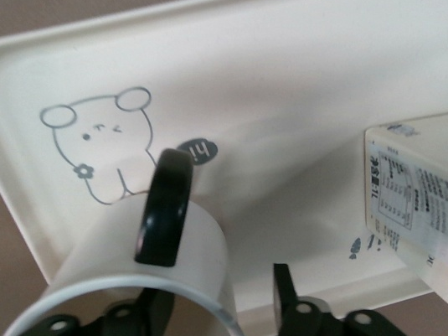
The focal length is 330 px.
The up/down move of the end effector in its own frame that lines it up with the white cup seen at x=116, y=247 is 28 millimeters up.
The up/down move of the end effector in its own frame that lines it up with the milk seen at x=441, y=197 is 45 millimeters up.
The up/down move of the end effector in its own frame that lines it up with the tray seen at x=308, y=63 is 114 millimeters up.
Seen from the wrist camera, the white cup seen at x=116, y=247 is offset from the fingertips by 43 millimeters to the left.
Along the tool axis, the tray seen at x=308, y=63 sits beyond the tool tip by 30 millimeters.
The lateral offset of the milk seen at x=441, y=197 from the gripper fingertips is 103 millimeters to the right.
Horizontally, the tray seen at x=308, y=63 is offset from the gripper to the right.
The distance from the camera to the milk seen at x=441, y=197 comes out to 151 millimeters.
